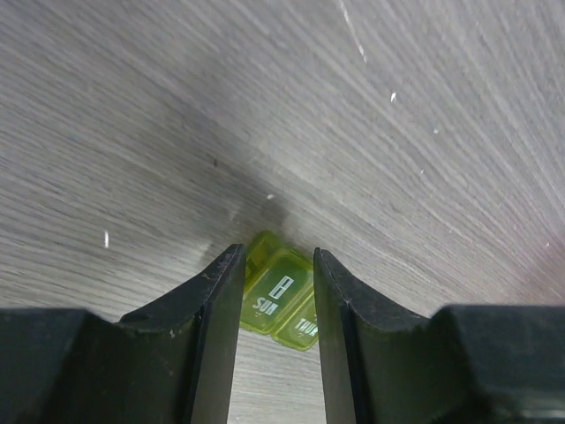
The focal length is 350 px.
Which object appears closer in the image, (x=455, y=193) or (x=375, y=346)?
(x=375, y=346)

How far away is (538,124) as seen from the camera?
0.21 metres

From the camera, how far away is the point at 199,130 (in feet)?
0.43

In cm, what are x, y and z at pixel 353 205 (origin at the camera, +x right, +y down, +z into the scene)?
(3.7, -0.4, 17.8)

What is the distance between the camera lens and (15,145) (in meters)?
0.11

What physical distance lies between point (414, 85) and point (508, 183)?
0.11 metres

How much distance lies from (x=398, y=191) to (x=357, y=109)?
5.5 cm

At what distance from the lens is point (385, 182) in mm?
180

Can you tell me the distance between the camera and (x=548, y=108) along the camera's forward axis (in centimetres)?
20.6

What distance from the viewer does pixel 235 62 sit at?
125mm

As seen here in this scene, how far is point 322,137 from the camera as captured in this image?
15.3cm

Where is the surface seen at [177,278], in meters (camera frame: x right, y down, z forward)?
(-0.047, 0.029, 0.156)

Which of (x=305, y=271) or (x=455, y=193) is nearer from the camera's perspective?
(x=305, y=271)

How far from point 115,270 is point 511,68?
0.716ft

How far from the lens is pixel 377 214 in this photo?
0.616 feet

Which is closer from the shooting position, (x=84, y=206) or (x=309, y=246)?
(x=84, y=206)

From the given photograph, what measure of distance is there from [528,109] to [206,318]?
220 millimetres

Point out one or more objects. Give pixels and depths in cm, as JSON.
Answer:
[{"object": "green case", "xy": [278, 295], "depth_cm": 15.3}]
